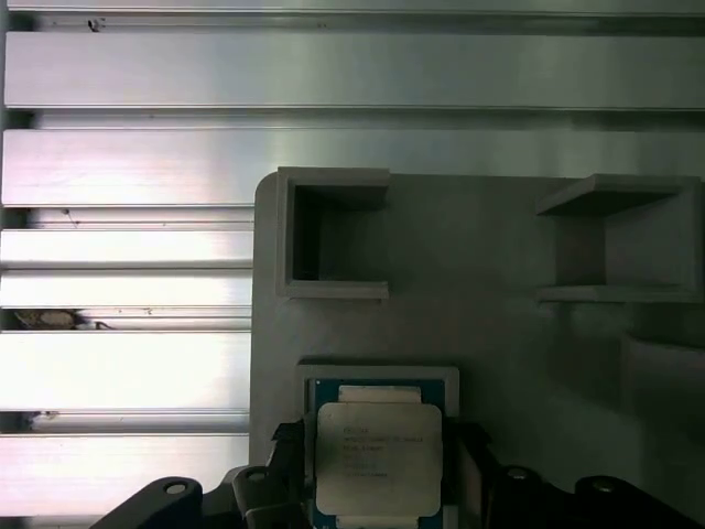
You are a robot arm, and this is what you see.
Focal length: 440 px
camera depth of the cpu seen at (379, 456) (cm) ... 14.1
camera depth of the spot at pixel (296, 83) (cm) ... 17.3
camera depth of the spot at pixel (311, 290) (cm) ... 12.6
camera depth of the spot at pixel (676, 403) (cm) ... 14.1
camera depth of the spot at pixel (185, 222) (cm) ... 17.2
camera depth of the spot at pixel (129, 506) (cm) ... 9.2
